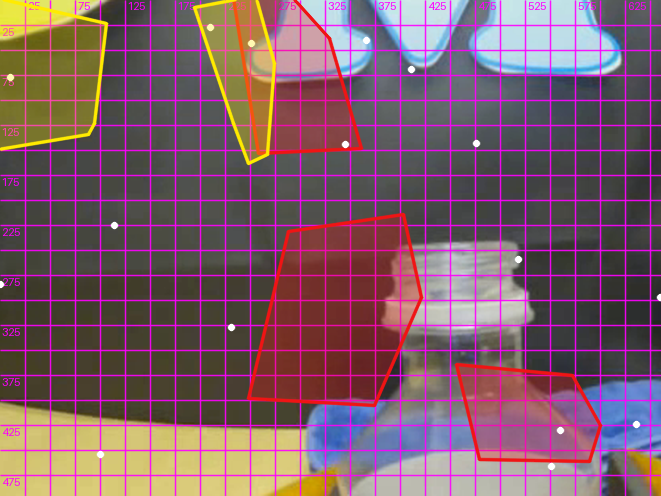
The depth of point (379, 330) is 459mm.
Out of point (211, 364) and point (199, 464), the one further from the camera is point (211, 364).
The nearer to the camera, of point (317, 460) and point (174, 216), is point (317, 460).
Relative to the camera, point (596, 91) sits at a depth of 429mm.
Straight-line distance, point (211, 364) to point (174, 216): 164mm.
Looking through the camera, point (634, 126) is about 424mm away.
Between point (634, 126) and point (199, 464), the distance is 543mm.
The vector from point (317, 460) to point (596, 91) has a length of 456mm.
